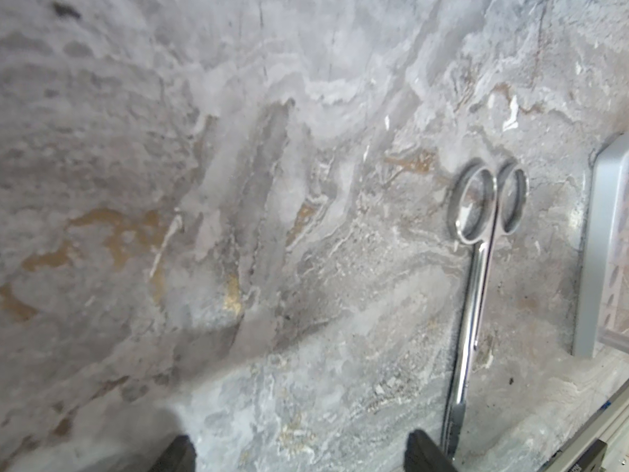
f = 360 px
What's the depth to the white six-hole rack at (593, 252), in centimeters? 24.9 cm
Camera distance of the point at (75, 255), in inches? 2.8 in
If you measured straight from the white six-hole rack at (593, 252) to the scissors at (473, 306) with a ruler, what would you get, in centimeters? 13.4 cm
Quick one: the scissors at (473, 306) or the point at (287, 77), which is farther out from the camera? the scissors at (473, 306)
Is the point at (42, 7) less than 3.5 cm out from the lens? no
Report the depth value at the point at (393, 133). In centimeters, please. 11.8 cm
